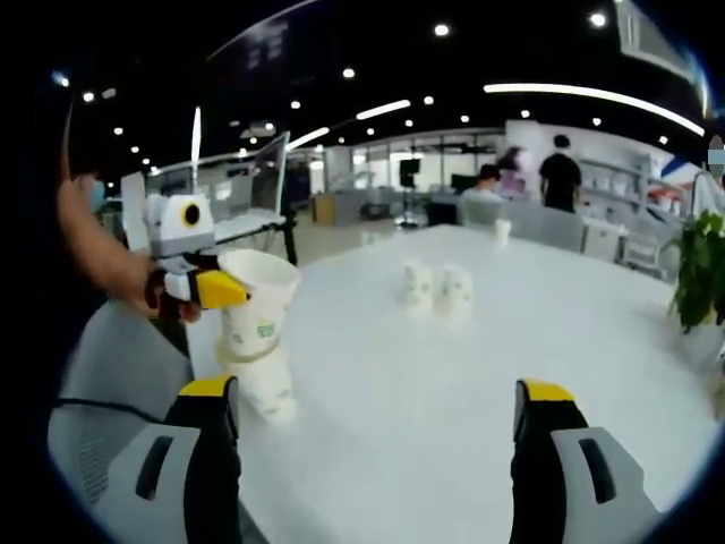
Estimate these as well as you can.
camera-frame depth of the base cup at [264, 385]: 190 mm.
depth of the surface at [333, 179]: 5630 mm.
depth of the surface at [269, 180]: 627 mm.
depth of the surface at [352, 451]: 190 mm.
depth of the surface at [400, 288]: 534 mm.
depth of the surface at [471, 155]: 4842 mm.
